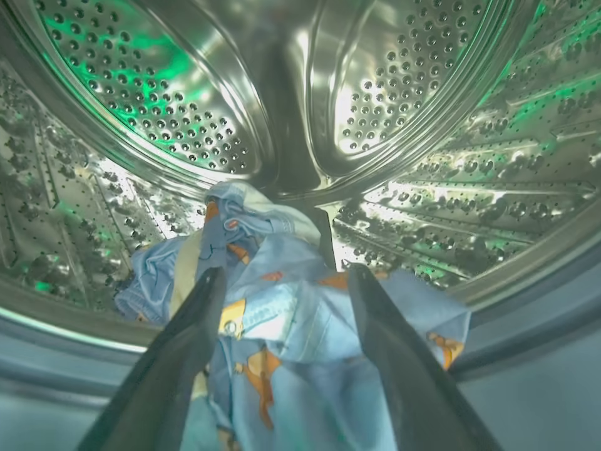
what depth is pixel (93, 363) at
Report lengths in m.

Somewhere near 0.152 m.

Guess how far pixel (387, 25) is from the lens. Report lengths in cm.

Around 30.6 cm.

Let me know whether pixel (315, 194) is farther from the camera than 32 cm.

Yes

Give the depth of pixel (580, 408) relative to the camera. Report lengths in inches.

It's about 4.1 in away.

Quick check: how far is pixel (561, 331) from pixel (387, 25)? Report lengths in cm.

Around 30.9 cm.

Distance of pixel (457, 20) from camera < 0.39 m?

Yes

